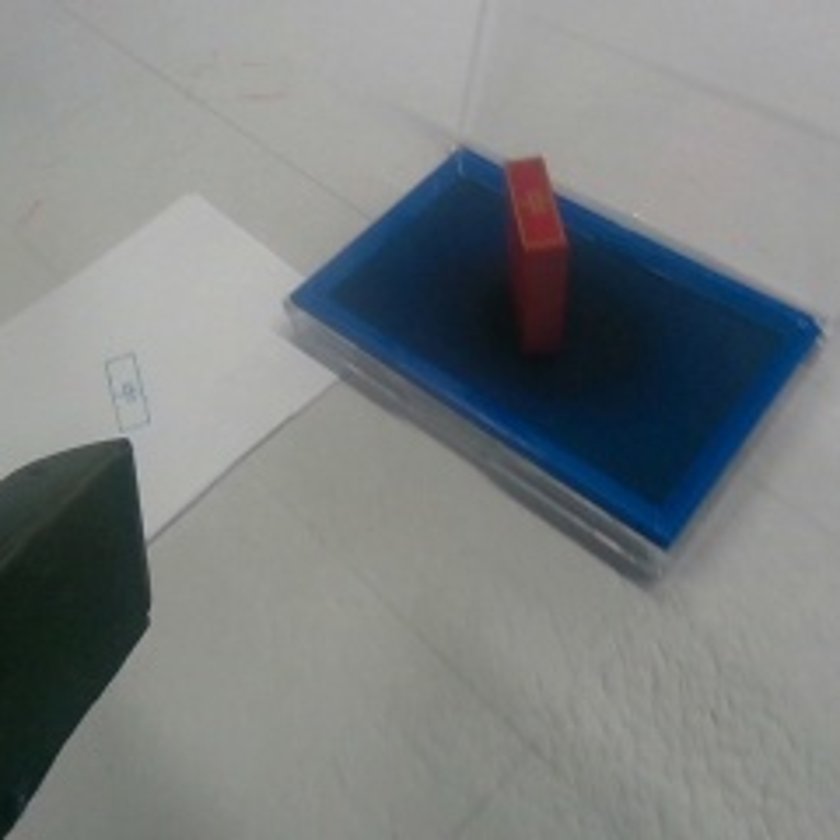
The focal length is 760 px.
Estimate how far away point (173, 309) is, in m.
0.257
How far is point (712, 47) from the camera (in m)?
0.304
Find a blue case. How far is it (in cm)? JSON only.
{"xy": [691, 404], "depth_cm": 20.3}
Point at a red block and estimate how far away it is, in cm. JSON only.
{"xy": [537, 253], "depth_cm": 18.0}
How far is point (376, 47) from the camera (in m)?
0.325
